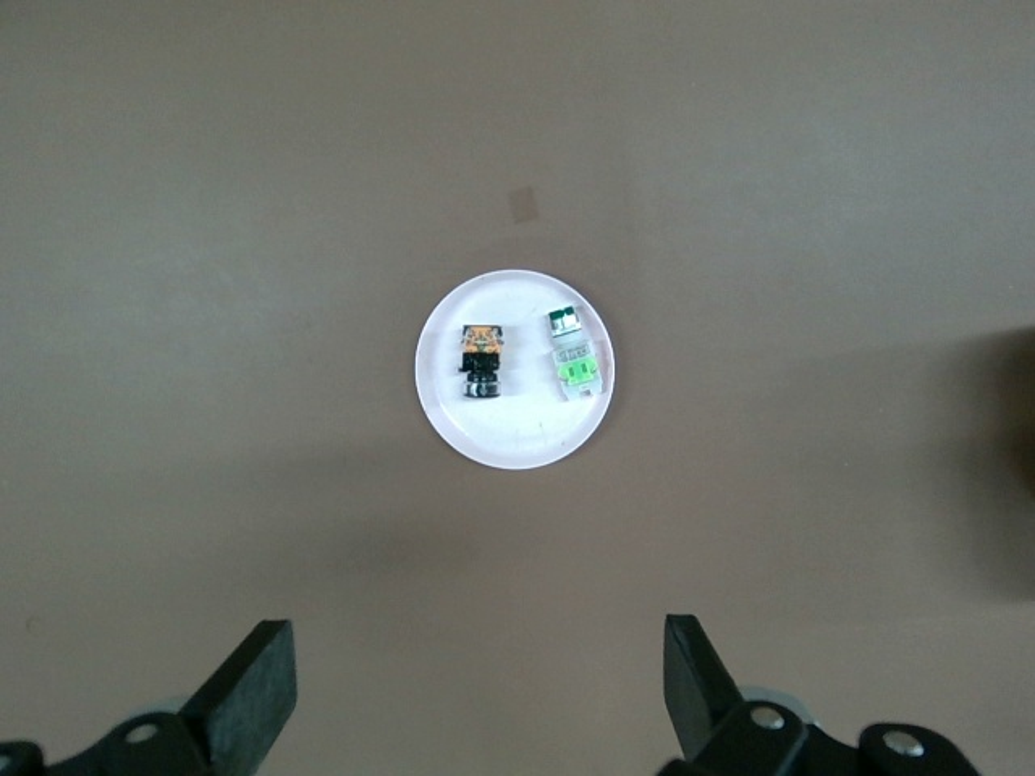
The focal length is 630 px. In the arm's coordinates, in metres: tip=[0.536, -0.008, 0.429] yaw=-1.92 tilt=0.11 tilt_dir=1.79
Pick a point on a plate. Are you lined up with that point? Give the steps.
Plate: pixel (529, 427)
Spot straight below the gripper: (554, 393)
Offset right in the picture ≈ -0.023 m
Offset up in the picture ≈ -0.032 m
Picture right, in the arm's axes = (cos(yaw), sin(yaw)) = (cos(-1.92), sin(-1.92)) = (-0.342, -0.940)
Picture up, in the arm's axes = (-sin(yaw), cos(yaw)) = (0.940, -0.342)
Move = offset right · picture right + offset up · picture up = -0.023 · (-0.342, -0.940) + (-0.032) · (0.940, -0.342) = (-0.022, 0.033) m
Goal = tip + move = (0.536, -0.008) + (-0.022, 0.033) = (0.514, 0.025) m
Length of the move = √((-0.022)² + 0.033²) = 0.040 m
Lined up (within 0.02 m)? 0.040 ≥ 0.02, so no
